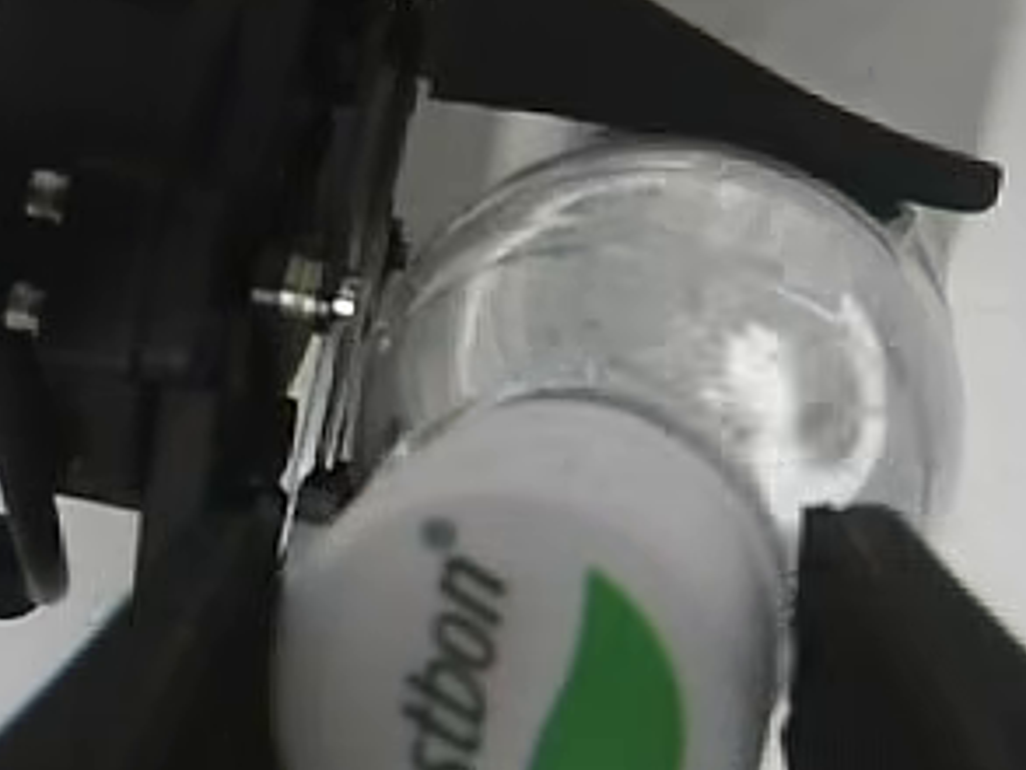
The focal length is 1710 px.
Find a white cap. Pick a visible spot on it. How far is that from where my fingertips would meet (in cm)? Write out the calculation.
Where the fingertips would meet: at (544, 643), depth ≈ 12.1 cm
White cap: at (527, 652), depth ≈ 10.0 cm
Ahead = object depth - fingertip depth = 10.0 - 12.1 = -2.1 cm
Right of the fingertips ≈ -0.1 cm
Down from the fingertips ≈ -0.4 cm
Distance = √(ahead² + right² + down²) = √((-2.1)² + (-0.1)² + (-0.4)²) = 2.1 cm
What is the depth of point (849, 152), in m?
0.193
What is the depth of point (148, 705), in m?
0.090
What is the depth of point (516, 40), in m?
0.186
